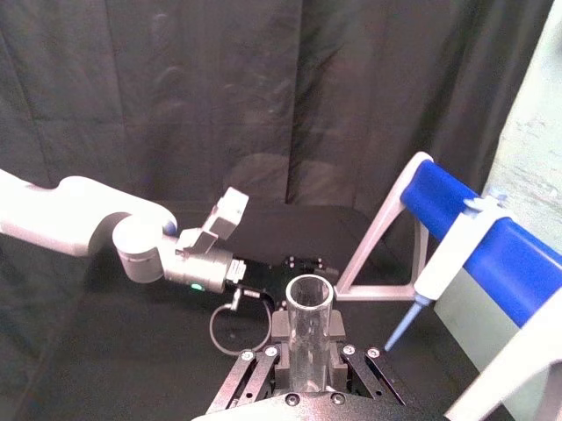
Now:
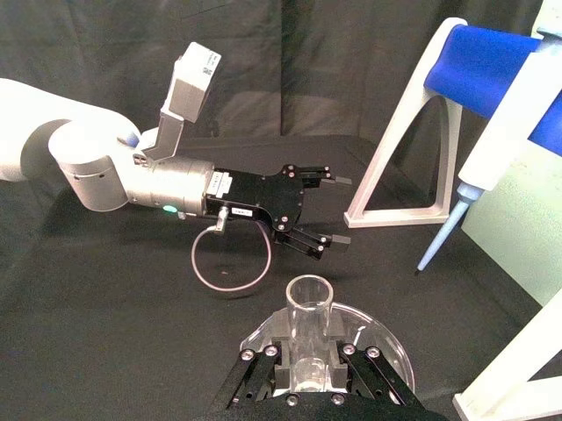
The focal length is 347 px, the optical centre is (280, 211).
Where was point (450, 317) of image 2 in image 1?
[411, 388]
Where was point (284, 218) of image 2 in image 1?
[284, 303]
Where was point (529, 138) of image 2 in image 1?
[464, 266]
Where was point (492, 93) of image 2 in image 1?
[442, 223]
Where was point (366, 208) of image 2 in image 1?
[353, 283]
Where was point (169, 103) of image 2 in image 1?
[210, 226]
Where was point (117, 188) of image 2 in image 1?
[157, 267]
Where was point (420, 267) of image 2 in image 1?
[386, 348]
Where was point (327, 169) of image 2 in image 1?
[319, 261]
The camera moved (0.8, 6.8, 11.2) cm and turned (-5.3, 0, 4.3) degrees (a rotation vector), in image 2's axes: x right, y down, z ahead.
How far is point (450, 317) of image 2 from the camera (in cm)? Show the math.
Match in image 1: (411, 388)
Lens distortion: small
Without the rotation = (411, 388) rotated by (5.3, 0, -4.3) degrees = (417, 340)
Disparity in x = 417 - 450 = -33 px
Pixels from centre = 417 - 280 = 137 px
Depth = (focal length * move right - pixels from centre * move ahead) / disparity = (347 * 0.8 - 137 * 11.2) / (-33) = (277.6 - 1534.4) / (-33) = -1256.8 / (-33) = 38.1 cm
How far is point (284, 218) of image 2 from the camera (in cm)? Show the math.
Match in image 1: (284, 303)
Lens distortion: small
Without the rotation = (284, 303) rotated by (5.3, 0, -4.3) degrees = (289, 269)
Disparity in y = 269 - 218 = 51 px
Pixels from centre = 269 - 211 = 58 px
Depth = (focal length * move down - pixels from centre * move ahead) / disparity = (347 * 6.8 - 58 * 11.2) / 51 = (2359.6 - 649.6) / 51 = 1710 / 51 = 33.5 cm
